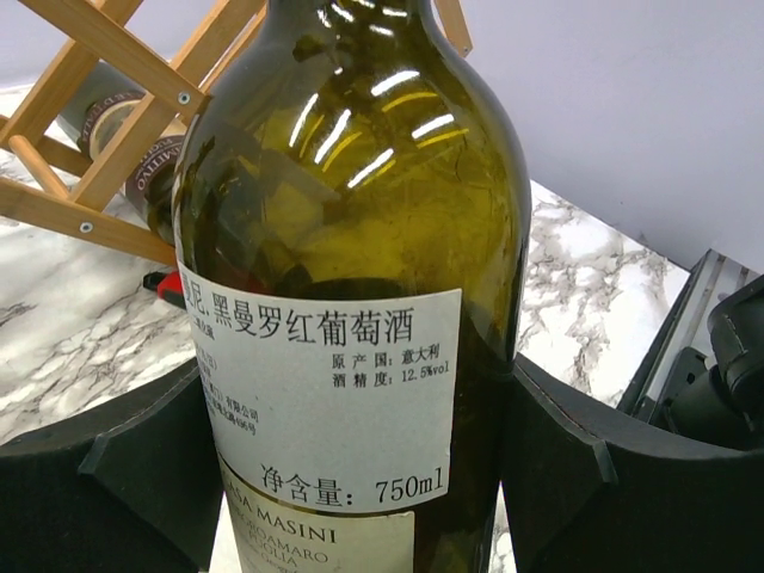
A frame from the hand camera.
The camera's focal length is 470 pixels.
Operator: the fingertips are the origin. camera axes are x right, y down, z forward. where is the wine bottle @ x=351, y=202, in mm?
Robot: [1, -33, -75]
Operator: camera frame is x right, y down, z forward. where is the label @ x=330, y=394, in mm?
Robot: [-10, 18, 83]
